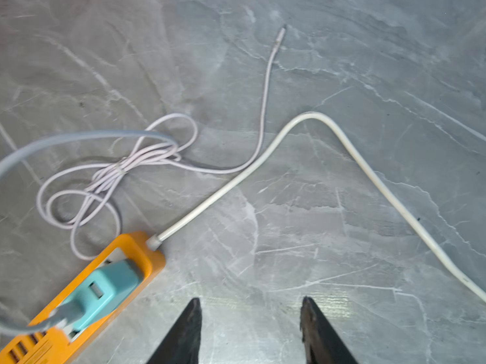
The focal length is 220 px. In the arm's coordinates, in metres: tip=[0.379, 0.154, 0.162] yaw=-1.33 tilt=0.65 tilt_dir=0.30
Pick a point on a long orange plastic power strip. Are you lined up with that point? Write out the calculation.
Long orange plastic power strip: pixel (145, 261)
Where the gripper would land if lowered vertically: (258, 260)
Error right in the picture ≈ -0.110 m
Error up in the picture ≈ 0.002 m
Picture right, in the arm's axes = (cos(yaw), sin(yaw)) = (cos(-1.33), sin(-1.33)) = (0.238, -0.971)
Picture up, in the arm's axes = (-sin(yaw), cos(yaw)) = (0.971, 0.238)
Move = error right * picture right + error up * picture up = -0.110 * (0.238, -0.971) + 0.002 * (0.971, 0.238) = (-0.024, 0.107) m
Goal = tip + move = (0.379, 0.154) + (-0.024, 0.107) = (0.355, 0.261) m
Distance to move = sqrt((-0.024)^2 + 0.107^2) = 0.110 m
Lined up (within 0.02 m)? 0.110 >= 0.02, so no
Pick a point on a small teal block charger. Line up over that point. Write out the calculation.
Small teal block charger: pixel (104, 288)
Where the gripper would land if lowered vertically: (258, 260)
Error right in the picture ≈ -0.118 m
Error up in the picture ≈ -0.011 m
Picture right, in the arm's axes = (cos(yaw), sin(yaw)) = (cos(-1.33), sin(-1.33)) = (0.238, -0.971)
Picture up, in the arm's axes = (-sin(yaw), cos(yaw)) = (0.971, 0.238)
Move = error right * picture right + error up * picture up = -0.118 * (0.238, -0.971) + (-0.011) * (0.971, 0.238) = (-0.039, 0.112) m
Goal = tip + move = (0.379, 0.154) + (-0.039, 0.112) = (0.340, 0.266) m
Distance to move = sqrt((-0.039)^2 + 0.112^2) = 0.119 m
Already lined up (within 0.02 m)? 0.119 >= 0.02, so no
